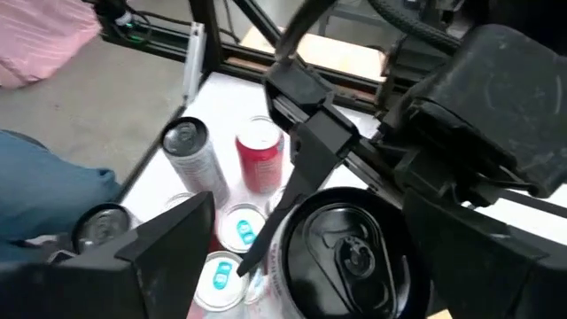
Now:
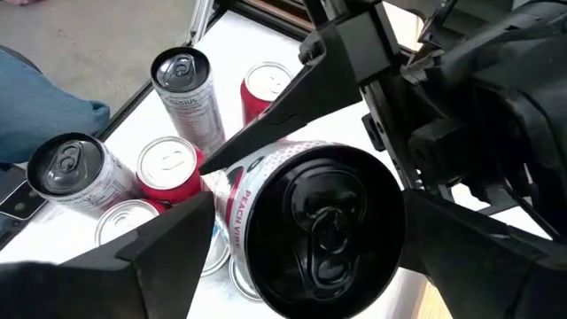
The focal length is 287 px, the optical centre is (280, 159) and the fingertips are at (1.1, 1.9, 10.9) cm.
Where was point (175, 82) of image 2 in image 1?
[181, 147]
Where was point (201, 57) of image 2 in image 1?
[199, 123]
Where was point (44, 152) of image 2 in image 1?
[82, 224]
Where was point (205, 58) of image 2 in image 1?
[202, 124]
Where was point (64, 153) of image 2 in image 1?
[98, 222]
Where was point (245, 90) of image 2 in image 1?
[240, 144]
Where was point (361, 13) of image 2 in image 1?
[316, 112]
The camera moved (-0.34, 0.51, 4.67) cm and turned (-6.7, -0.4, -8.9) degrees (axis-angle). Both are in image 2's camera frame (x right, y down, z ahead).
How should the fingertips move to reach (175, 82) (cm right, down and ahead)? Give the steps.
In image 1: (181, 147)
Lens distortion: small
With the camera's turn undone = (181, 147) rotated by (6.7, 0.4, 8.9) degrees = (187, 98)
Parallax in y = 98 − 82 = 16 px
Pixels from centre = 98 − 159 = -61 px
Depth = (focal length × move down − pixels from centre × move ahead) ÷ parallax = (287 × 0.51 − (-61) × 4.67) ÷ 16 = (146.37 − (-284.87)) ÷ 16 = 431.24 ÷ 16 = 27.0 cm
Right of the camera = (x − centre x) × depth ÷ focal length = (175 − 280) × 27.0 ÷ 287 = -9.9 cm
Down from the camera = (y − centre y) × depth ÷ focal length = (82 − 159) × 27.0 ÷ 287 = -7.2 cm
Offset = (right, down, depth) − fingertips = (-9.9, -7.2, 27.0) − (1.1, 1.9, 10.9) = (-11.0, -9.1, 16.1) cm
Between the fingers? no
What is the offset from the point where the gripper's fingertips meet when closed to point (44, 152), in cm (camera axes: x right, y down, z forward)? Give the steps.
In image 1: (82, 224)
Lens distortion: small
With the camera's turn undone = (82, 224) rotated by (6.7, 0.4, 8.9) degrees = (83, 159)
Parallax in x = 83 − 44 = 39 px
Pixels from centre = 83 − 280 = -197 px
Depth = (focal length × move right − pixels from centre × move ahead) ÷ parallax = (287 × (-0.34) − (-197) × 4.67) ÷ 39 = (-97.58 − (-919.99)) ÷ 39 = 822.41 ÷ 39 = 21.1 cm
Right of the camera ≈ -17.6 cm
Down from the camera ≈ -0.5 cm
Offset = (right, down, depth) − fingertips = (-17.6, -0.5, 21.1) − (1.1, 1.9, 10.9) = (-18.7, -2.4, 10.2) cm
Between the fingers? no
